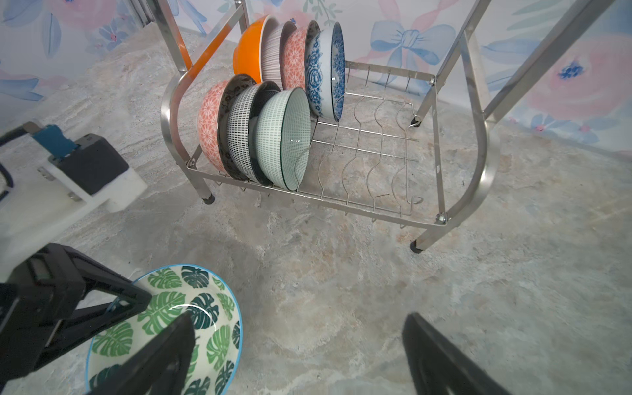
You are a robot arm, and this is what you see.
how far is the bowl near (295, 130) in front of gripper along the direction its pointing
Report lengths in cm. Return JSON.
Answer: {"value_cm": 23.6}
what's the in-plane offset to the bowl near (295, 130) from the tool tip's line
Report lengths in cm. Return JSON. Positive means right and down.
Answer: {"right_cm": -0.2, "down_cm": -3.0}
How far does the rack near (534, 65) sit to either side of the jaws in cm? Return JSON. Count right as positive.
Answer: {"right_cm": 17.5}
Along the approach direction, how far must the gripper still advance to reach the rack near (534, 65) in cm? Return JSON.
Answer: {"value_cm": 12.2}
